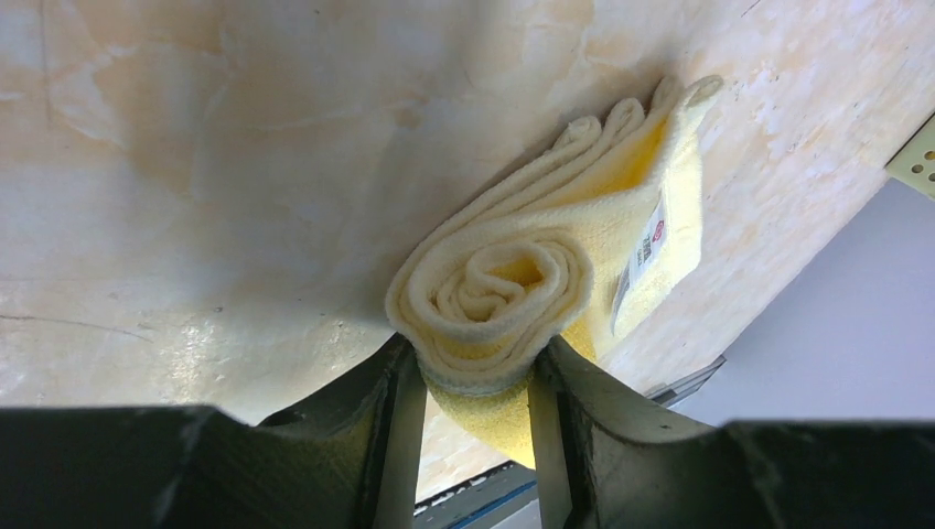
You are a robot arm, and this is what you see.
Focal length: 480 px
Please say distance from gripper finger tip until the yellow towel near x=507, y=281. (Unit: centimetres) Leave out the unit.
=> 3.4
